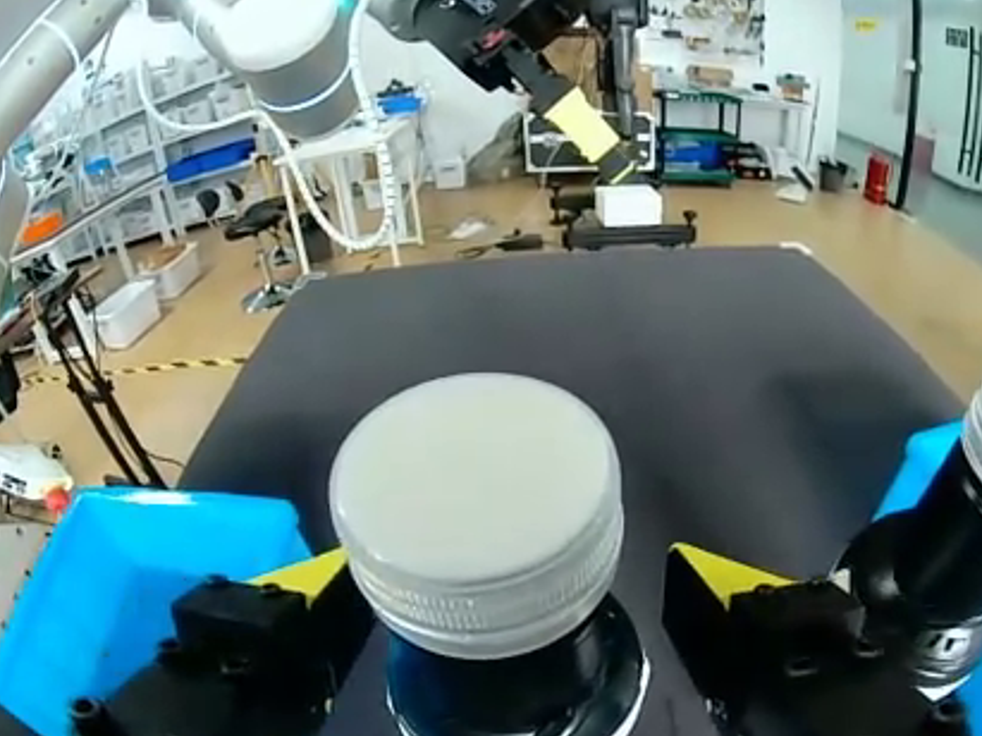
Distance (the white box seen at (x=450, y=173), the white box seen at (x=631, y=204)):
1836 mm
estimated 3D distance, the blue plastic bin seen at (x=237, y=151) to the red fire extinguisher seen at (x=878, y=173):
5002 mm
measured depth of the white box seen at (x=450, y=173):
3561 mm
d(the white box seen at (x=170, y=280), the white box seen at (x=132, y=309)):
394 mm
